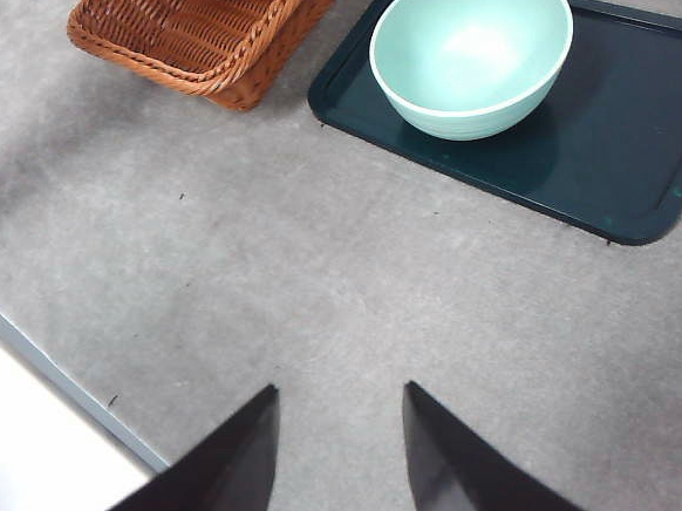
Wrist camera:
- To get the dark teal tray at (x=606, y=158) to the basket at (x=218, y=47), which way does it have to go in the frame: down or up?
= up
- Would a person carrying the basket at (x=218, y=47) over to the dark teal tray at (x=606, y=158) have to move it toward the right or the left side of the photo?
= right
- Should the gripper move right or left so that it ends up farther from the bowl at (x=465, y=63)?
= left
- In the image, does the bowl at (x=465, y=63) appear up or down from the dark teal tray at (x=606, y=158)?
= up
